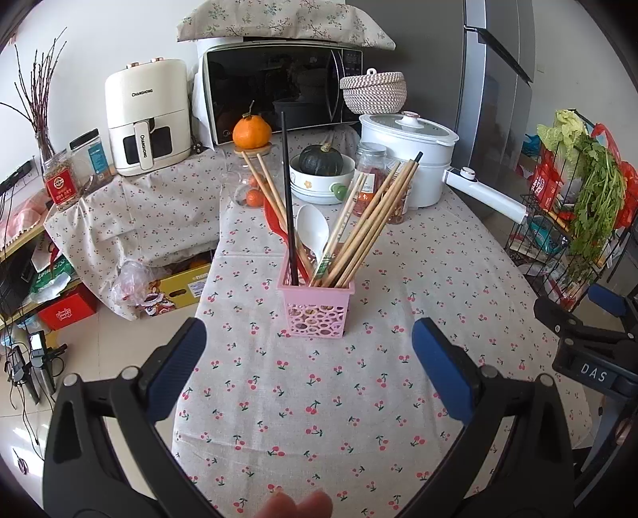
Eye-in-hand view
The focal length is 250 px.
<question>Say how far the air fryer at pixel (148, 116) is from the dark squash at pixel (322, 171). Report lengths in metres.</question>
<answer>0.442m</answer>
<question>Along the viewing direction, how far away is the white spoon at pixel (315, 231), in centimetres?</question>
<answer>27.5cm</answer>
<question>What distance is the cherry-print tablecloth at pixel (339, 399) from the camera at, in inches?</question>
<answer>9.3in</answer>
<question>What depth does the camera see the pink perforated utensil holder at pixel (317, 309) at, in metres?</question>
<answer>0.262m</answer>
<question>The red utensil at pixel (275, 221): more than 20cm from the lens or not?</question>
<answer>Yes</answer>
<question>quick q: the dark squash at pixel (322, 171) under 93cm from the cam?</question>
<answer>Yes</answer>
